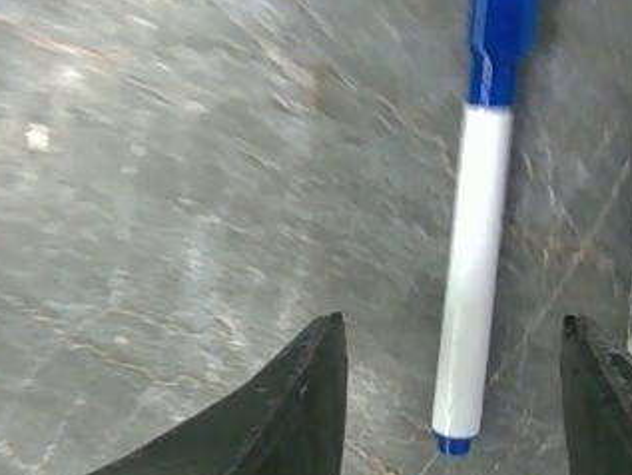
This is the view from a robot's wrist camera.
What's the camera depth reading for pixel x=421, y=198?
Around 17.3 centimetres.
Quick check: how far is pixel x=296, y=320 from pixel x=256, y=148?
Around 3.6 centimetres.
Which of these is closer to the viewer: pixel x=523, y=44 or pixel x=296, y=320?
Pixel x=523, y=44.
